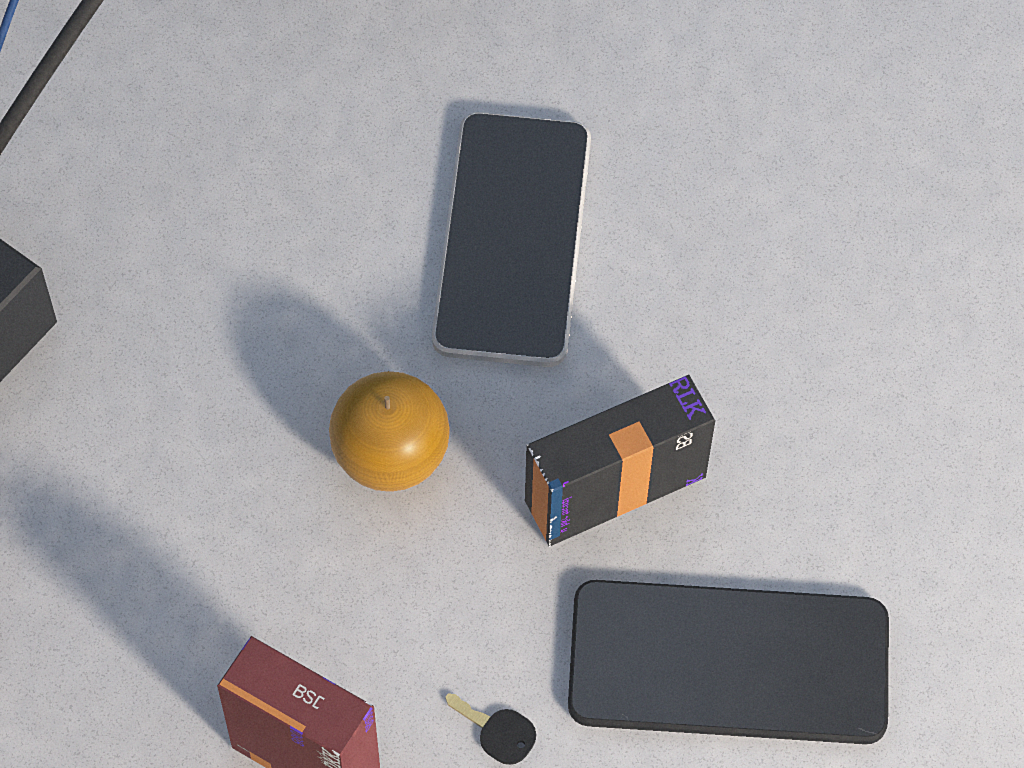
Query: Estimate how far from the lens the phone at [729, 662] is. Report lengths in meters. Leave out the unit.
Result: 1.40
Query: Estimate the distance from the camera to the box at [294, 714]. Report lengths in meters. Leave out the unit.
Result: 1.30
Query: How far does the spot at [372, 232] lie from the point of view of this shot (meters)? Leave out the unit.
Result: 1.51
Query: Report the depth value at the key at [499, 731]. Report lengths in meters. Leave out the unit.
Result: 1.38
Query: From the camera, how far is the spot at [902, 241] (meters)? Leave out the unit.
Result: 1.51
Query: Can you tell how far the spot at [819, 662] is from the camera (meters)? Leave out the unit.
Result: 1.40
